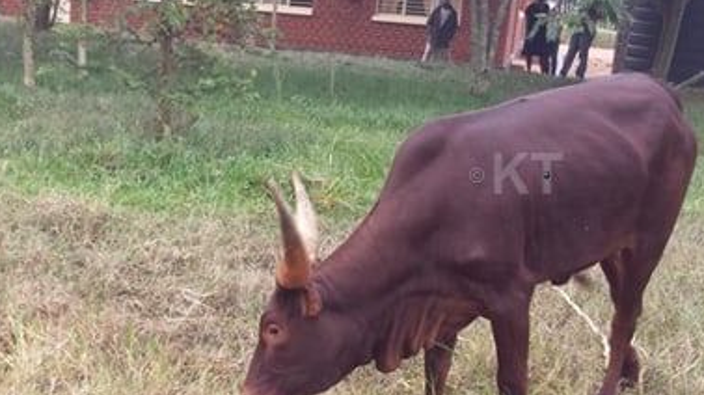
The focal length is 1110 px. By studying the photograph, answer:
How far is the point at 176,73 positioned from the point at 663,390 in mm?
5791

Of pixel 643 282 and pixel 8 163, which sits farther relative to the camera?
pixel 8 163

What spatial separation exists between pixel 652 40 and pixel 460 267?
17775 millimetres

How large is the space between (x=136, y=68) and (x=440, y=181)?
870 cm

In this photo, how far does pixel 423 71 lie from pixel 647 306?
13064mm

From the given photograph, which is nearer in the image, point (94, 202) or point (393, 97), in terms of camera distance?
point (94, 202)

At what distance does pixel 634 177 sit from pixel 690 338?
138 cm

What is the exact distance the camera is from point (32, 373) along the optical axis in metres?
4.67

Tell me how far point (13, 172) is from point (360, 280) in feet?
15.8

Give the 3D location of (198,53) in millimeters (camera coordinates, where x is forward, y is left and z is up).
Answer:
(9741, 1357, 1277)

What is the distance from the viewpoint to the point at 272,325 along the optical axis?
13.2ft

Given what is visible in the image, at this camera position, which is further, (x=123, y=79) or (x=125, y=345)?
(x=123, y=79)

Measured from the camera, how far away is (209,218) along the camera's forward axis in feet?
24.2

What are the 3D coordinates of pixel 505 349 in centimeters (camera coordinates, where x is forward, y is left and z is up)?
(430, -58, -58)

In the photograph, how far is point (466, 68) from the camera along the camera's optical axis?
67.6ft

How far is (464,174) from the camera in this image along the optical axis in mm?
4224

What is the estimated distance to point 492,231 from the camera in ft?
13.8

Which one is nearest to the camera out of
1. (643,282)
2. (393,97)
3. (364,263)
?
(364,263)

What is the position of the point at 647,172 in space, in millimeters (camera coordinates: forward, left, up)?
(4721, -1203, 102)

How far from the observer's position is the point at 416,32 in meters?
23.2

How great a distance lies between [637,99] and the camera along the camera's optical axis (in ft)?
16.0

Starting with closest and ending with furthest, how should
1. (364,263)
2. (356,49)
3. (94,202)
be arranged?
(364,263) → (94,202) → (356,49)

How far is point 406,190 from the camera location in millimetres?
4270
